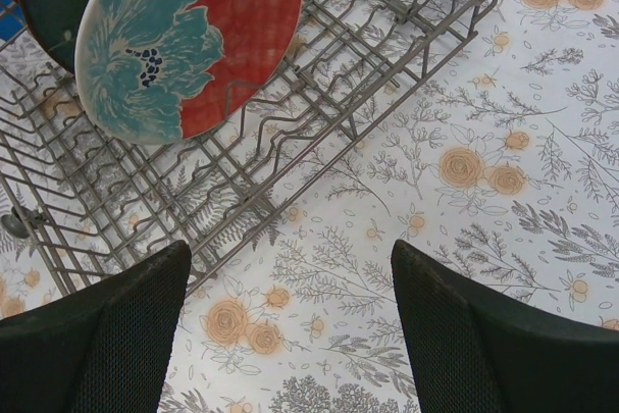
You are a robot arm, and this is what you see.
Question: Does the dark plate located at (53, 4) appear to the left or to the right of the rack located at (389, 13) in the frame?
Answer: left

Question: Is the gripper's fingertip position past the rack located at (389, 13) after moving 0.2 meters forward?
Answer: No

